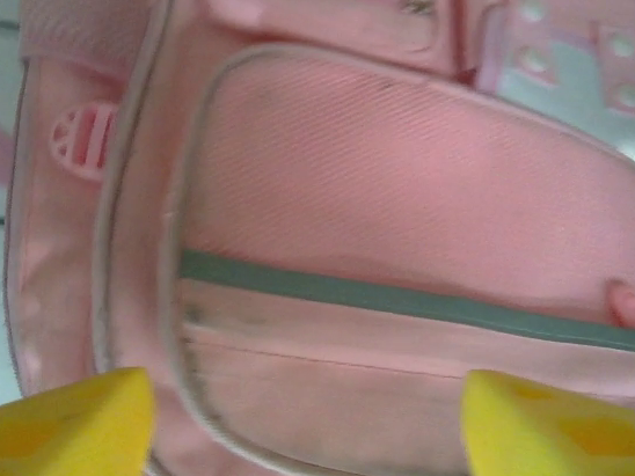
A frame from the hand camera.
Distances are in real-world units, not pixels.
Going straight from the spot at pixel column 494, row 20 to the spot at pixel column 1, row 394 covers 29.1 cm.
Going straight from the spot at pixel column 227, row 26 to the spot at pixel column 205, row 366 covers 12.5 cm.
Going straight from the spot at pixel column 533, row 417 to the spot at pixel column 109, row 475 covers 7.1 cm.
